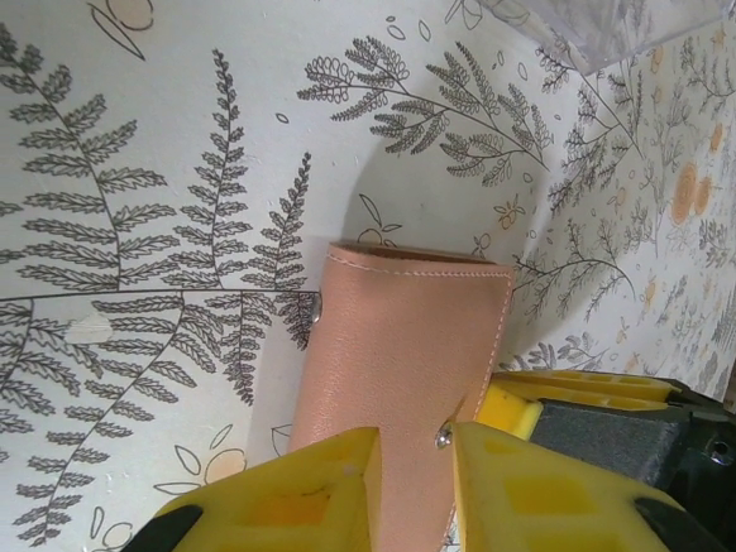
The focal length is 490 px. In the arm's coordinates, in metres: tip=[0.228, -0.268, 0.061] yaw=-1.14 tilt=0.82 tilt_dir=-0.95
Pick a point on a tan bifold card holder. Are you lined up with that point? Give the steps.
Tan bifold card holder: at (409, 327)
Where the gripper would land if lowered vertically: (308, 382)
Gap right in the image: about 0.026 m
Gap up in the image: about 0.008 m
Image right, in the arm's axes = (cos(yaw), sin(yaw)) = (cos(-1.14), sin(-1.14)) = (0.418, -0.909)
Image up, in the arm's axes = (-sin(yaw), cos(yaw)) = (0.909, 0.418)
Move = gap right * image right + gap up * image up = 0.026 * (0.418, -0.909) + 0.008 * (0.909, 0.418) = (0.018, -0.020) m
Target = tip + move = (0.228, -0.268) + (0.018, -0.020) = (0.246, -0.288) m
Length of the move = sqrt(0.018^2 + (-0.020)^2) = 0.027 m
Lined up (within 0.02 m)? 0.027 >= 0.02, so no
